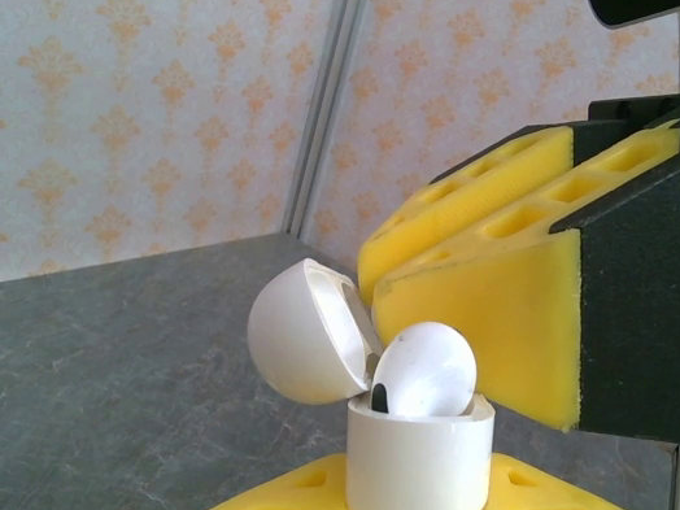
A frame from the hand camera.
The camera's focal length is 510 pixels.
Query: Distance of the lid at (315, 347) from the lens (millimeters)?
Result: It's 64mm away.
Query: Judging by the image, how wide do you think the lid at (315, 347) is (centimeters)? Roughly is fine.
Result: Around 2cm, I'd say.
